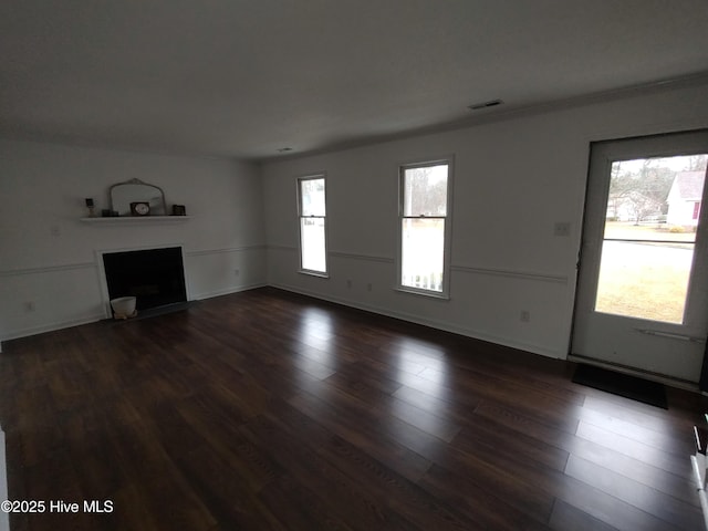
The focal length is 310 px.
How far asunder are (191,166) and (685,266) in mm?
6222

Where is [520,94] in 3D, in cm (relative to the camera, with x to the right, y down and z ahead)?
(139, -143, 261)

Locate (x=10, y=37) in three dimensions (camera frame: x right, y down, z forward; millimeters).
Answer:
(-1809, -1203, 1642)

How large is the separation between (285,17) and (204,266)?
15.7 feet

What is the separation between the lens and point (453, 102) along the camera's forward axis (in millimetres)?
2754

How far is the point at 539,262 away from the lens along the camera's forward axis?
313cm

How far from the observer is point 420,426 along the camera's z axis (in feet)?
7.10

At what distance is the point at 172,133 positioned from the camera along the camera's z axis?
12.1 feet

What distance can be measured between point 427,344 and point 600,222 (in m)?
2.01

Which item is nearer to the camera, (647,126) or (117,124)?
(647,126)

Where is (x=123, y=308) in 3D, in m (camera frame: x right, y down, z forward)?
(-3.29, 0.61, 4.44)

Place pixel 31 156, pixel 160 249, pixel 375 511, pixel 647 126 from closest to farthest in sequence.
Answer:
1. pixel 375 511
2. pixel 647 126
3. pixel 31 156
4. pixel 160 249

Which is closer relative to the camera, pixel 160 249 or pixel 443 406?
pixel 443 406

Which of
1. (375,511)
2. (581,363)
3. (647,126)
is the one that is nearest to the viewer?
(375,511)

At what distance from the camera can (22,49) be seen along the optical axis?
177cm

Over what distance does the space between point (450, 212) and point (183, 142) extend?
360 cm

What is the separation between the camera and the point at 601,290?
2904 mm

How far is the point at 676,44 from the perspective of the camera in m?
1.82

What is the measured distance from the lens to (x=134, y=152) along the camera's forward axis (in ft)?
15.0

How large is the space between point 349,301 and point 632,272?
3438 millimetres

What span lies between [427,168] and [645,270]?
236 cm

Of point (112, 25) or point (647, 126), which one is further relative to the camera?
point (647, 126)

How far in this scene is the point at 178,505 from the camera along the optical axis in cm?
161
